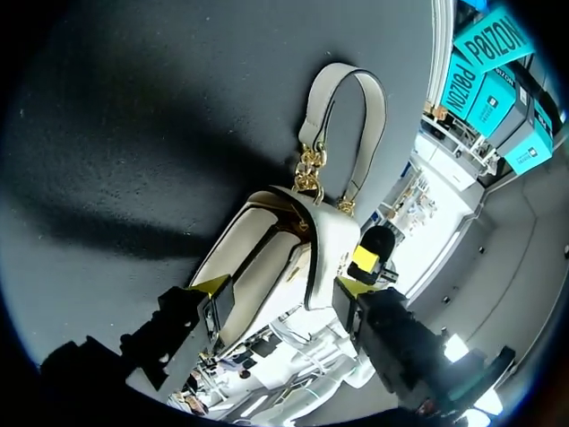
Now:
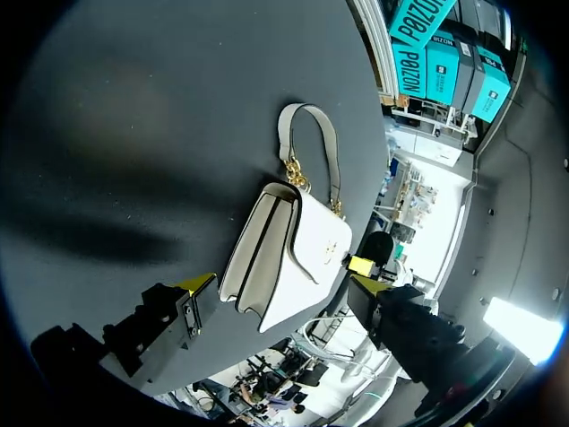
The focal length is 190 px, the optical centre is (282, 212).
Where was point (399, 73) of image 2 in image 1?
[447, 84]
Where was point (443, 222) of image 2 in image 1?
[433, 239]
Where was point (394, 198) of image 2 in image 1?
[395, 198]
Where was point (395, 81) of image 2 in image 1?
[441, 90]
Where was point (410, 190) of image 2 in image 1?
[413, 196]
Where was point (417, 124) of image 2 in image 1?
[441, 137]
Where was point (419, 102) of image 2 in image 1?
[452, 119]
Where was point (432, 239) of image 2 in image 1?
[418, 250]
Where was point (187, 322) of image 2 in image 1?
on the gripper
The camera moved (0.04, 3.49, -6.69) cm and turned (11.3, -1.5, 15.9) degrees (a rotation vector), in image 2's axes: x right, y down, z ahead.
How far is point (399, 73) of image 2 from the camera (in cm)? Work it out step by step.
In image 1: (447, 84)
Lens distortion: too large to triangulate
Depth by eye ≈ 58.4 cm
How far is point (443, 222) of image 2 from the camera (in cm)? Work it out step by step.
In image 1: (433, 239)
Lens distortion: too large to triangulate
Depth by eye ≈ 391.9 cm
